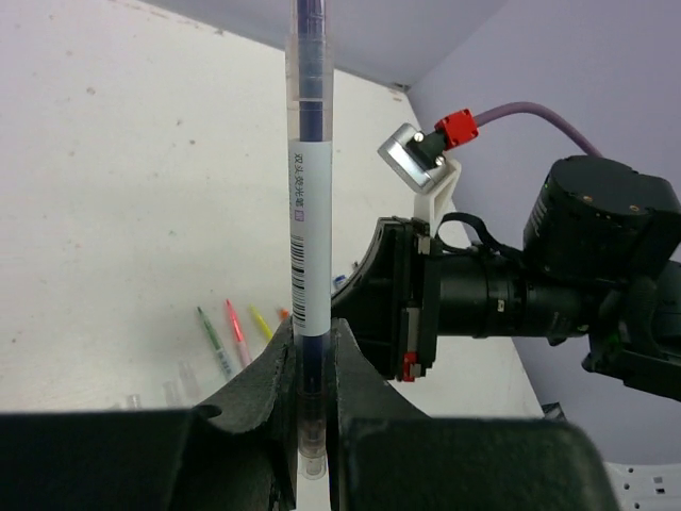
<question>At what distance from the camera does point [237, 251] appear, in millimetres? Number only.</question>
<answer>456</answer>
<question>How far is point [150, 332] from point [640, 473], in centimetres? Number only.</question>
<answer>78.2</answer>
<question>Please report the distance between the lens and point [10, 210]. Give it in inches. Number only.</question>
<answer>13.0</answer>
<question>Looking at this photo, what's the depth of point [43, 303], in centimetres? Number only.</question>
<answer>32.0</answer>
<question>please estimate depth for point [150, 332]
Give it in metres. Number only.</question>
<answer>0.364</answer>
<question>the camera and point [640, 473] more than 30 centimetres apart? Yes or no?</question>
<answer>Yes</answer>
